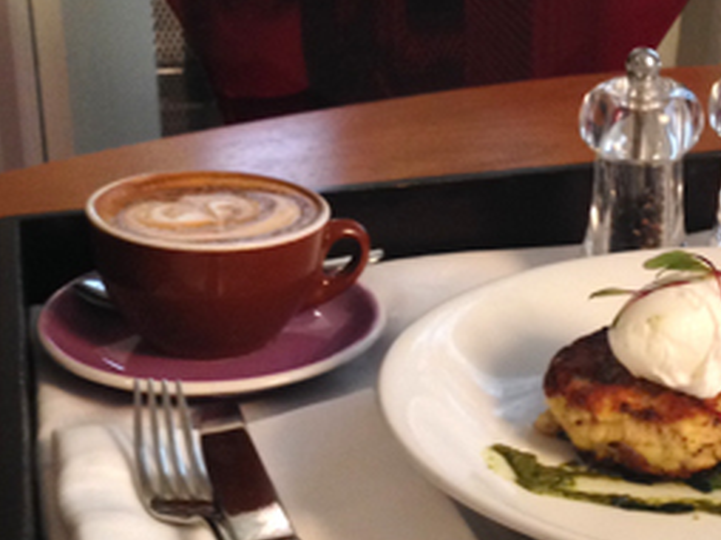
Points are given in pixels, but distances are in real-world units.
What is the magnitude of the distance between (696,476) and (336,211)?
33cm

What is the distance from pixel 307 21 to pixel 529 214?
2.29ft

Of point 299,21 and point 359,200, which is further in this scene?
point 299,21

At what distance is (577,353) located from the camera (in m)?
0.56

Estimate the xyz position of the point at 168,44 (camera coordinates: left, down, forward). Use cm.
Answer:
(62, -73, 476)

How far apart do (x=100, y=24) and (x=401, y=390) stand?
2.28 metres

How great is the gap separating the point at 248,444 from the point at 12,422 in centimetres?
9

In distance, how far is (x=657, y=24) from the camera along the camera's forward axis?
4.86ft

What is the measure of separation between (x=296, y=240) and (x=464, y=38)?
0.89 m

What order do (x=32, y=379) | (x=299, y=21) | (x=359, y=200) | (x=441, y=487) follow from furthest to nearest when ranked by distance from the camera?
(x=299, y=21), (x=359, y=200), (x=32, y=379), (x=441, y=487)

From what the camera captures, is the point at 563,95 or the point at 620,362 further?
the point at 563,95

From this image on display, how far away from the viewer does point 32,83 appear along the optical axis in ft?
7.41

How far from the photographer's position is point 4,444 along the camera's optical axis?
50 centimetres

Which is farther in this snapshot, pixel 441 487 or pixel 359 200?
pixel 359 200

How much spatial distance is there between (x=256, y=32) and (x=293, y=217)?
79cm

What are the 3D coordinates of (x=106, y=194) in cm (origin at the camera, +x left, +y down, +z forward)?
(12, -4, 70)

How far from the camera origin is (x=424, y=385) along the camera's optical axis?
576 millimetres

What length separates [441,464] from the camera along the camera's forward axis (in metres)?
0.50

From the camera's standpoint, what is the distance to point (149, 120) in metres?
3.35

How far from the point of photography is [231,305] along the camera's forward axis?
0.66m

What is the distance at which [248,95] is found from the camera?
4.85 ft

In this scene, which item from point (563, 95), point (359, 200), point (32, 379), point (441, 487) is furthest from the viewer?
point (563, 95)

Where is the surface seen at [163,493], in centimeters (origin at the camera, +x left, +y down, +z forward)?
(7, 8, 53)
